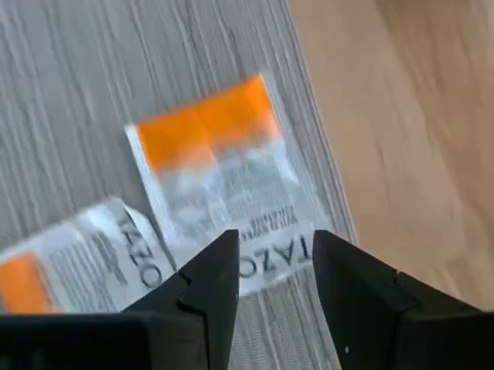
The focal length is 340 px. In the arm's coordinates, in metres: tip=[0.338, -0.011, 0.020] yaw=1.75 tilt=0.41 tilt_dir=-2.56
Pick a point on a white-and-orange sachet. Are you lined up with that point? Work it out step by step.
White-and-orange sachet: at (222, 185)
Going straight down, the gripper lands at: (286, 232)
Offset right in the picture: about -0.027 m
Offset up in the picture: about 0.020 m
Picture right, in the arm's axes = (cos(yaw), sin(yaw)) = (cos(1.75), sin(1.75)) = (-0.178, 0.984)
Picture up, in the arm's axes = (-sin(yaw), cos(yaw)) = (-0.984, -0.178)
Move = offset right * picture right + offset up * picture up = -0.027 * (-0.178, 0.984) + 0.020 * (-0.984, -0.178) = (-0.015, -0.030) m
Goal = tip + move = (0.338, -0.011) + (-0.015, -0.030) = (0.323, -0.041) m
Length of the move = sqrt((-0.015)^2 + (-0.030)^2) = 0.034 m
Lined up (within 0.02 m)? 0.034 >= 0.02, so no
